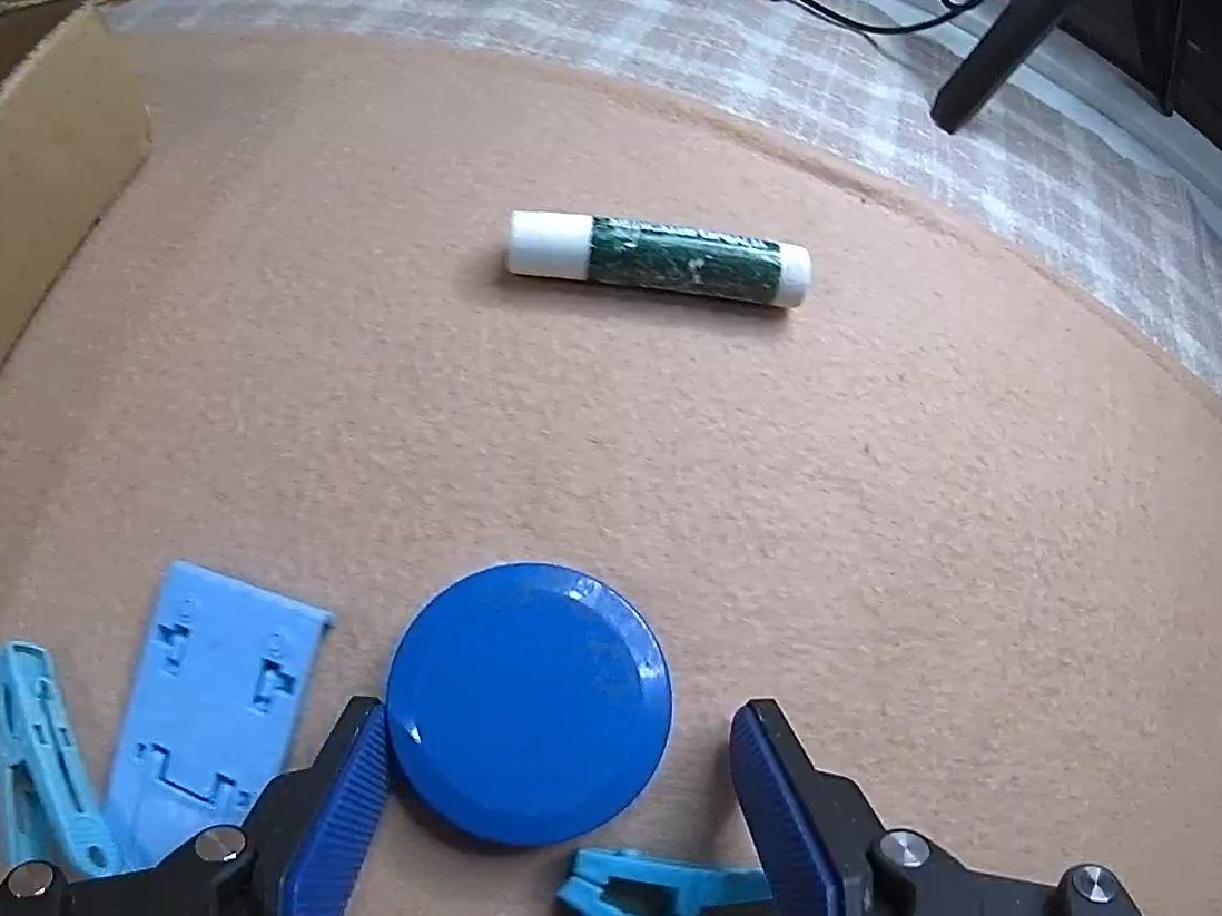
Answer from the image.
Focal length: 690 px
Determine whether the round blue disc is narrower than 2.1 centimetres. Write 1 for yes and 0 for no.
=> 0
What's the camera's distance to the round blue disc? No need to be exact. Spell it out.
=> Eleven centimetres.
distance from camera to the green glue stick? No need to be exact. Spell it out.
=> Fifteen centimetres.
